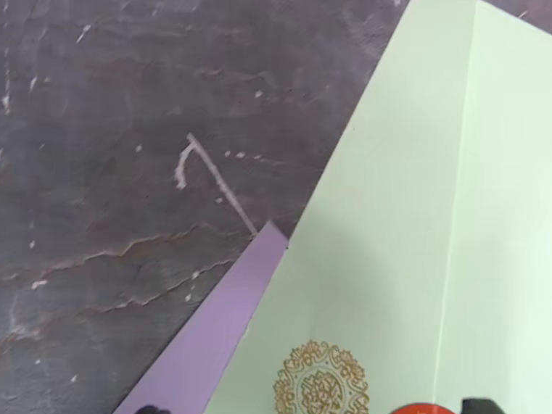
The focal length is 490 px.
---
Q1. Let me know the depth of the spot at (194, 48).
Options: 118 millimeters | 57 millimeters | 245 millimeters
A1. 245 millimeters

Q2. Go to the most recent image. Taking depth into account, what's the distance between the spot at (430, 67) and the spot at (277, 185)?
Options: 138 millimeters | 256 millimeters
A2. 138 millimeters

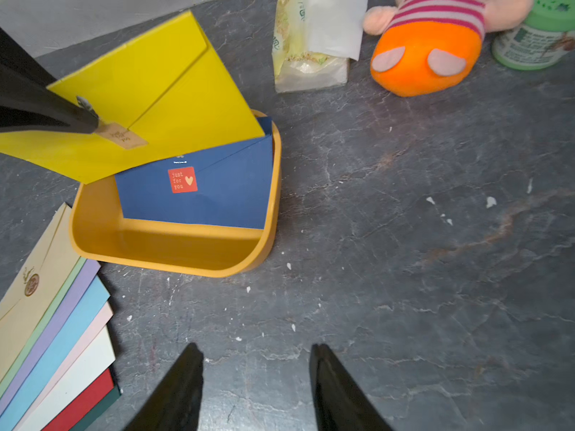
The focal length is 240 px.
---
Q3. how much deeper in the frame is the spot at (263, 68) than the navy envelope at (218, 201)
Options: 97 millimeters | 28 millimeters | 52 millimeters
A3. 97 millimeters

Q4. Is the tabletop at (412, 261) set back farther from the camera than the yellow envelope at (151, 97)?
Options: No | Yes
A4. Yes

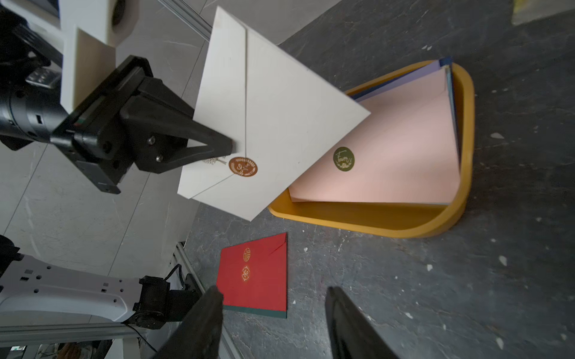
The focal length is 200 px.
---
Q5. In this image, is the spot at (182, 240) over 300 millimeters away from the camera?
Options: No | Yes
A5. Yes

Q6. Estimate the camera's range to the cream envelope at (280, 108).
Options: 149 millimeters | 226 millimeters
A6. 149 millimeters

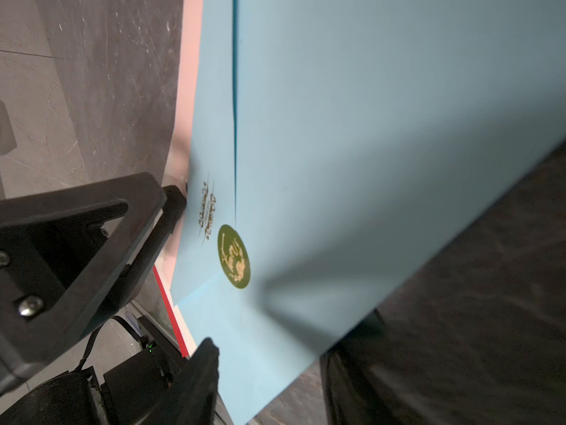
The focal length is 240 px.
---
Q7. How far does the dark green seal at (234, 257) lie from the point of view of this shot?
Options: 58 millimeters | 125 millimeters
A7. 125 millimeters

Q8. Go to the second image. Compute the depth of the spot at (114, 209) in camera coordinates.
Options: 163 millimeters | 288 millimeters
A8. 288 millimeters

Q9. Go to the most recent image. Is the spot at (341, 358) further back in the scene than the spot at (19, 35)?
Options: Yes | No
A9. No

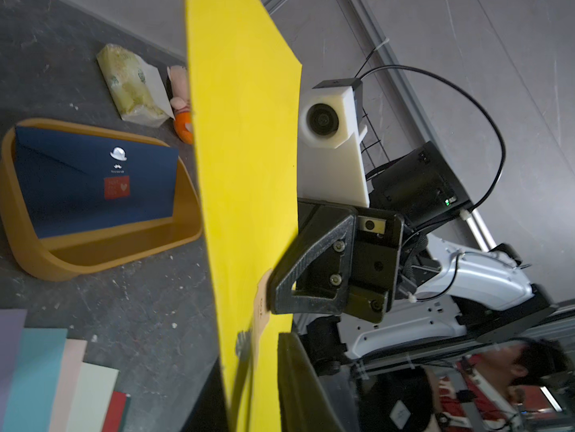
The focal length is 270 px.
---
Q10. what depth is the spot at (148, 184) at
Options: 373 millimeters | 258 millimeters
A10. 373 millimeters

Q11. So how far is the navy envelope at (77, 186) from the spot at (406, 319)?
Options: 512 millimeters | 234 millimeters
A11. 512 millimeters

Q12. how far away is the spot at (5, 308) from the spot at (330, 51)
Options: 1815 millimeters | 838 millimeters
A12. 838 millimeters

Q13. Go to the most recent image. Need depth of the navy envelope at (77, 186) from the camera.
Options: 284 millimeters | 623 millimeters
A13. 284 millimeters

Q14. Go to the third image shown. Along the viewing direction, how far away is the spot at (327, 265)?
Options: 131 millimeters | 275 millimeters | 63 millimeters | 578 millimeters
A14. 275 millimeters

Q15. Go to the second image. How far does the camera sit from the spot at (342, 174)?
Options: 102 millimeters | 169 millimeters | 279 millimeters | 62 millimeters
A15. 279 millimeters

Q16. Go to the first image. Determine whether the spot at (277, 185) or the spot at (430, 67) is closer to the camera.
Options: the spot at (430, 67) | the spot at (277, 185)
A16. the spot at (430, 67)

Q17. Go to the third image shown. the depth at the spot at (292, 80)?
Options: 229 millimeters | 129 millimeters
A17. 129 millimeters

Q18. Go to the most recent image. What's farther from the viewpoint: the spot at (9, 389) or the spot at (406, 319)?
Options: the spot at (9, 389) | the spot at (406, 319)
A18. the spot at (406, 319)

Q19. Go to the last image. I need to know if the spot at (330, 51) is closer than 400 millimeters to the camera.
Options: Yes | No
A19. No

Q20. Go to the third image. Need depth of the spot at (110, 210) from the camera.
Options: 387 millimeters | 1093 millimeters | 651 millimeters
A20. 651 millimeters

